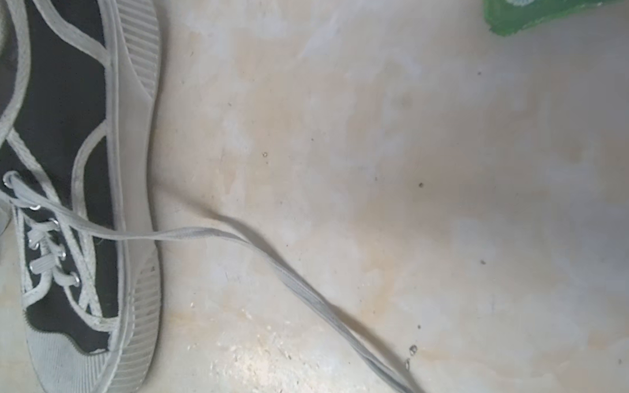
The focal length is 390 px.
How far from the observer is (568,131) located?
15.6 centimetres

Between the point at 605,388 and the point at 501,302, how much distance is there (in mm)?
43

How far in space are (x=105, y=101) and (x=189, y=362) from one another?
145mm

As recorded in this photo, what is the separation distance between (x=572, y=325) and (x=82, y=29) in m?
0.247

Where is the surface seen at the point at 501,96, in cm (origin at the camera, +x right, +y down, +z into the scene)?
(7.5, -3.8, 16.4)

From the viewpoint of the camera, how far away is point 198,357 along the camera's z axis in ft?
0.728

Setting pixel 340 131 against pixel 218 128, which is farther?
pixel 218 128

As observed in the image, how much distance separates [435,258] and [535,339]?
46 mm

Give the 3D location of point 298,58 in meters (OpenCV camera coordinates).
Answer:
(-0.009, -0.065, 0.197)

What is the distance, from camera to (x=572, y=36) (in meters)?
0.155

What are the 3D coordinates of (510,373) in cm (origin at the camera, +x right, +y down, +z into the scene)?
(7.9, 6.7, 16.4)

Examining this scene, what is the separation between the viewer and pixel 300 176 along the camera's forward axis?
0.647 feet

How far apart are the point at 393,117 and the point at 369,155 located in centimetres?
1.9

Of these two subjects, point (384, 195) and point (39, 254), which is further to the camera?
point (39, 254)

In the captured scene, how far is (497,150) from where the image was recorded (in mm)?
165

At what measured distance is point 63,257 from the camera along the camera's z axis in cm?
19.6

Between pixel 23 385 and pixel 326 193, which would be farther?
pixel 23 385

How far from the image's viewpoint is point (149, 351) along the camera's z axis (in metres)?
0.220

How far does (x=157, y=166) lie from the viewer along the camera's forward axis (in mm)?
234

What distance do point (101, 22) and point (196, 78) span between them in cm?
5.4

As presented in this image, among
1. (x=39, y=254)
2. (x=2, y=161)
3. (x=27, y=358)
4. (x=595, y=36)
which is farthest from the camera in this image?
(x=27, y=358)

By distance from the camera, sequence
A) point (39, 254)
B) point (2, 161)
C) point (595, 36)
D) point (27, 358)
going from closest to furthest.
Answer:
1. point (595, 36)
2. point (2, 161)
3. point (39, 254)
4. point (27, 358)

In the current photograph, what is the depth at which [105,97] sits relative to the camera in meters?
0.193
